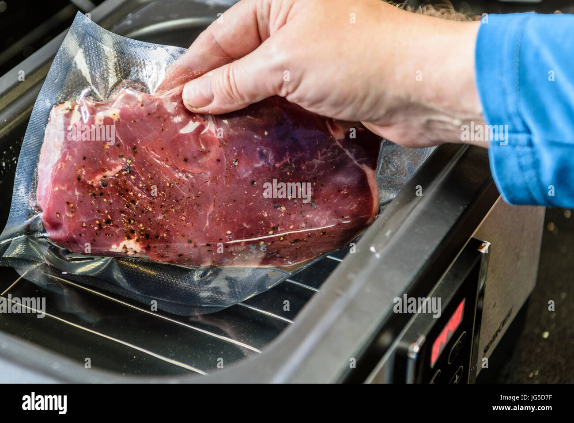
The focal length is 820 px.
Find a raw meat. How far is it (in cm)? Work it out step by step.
Location: (204, 181)
Edge pixels: (39, 174), (376, 191)
Span in the image = √((376 − 39)² + (191 − 174)²) = 337 px
True span ≈ 19.3 cm
Depth = focal length × true span / span in the image = 820 × 19.3 / 337 = 47.0 cm
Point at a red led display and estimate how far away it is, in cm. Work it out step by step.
Location: (447, 333)
Edge pixels: (430, 367), (465, 299)
Span in the image = √((465 − 430)² + (367 − 299)²) = 76 px
True span ≈ 3.7 cm
Depth = focal length × true span / span in the image = 820 × 3.7 / 76 = 39.9 cm
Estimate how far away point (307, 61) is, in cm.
41.0
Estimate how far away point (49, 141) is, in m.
0.46
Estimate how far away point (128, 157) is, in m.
0.46
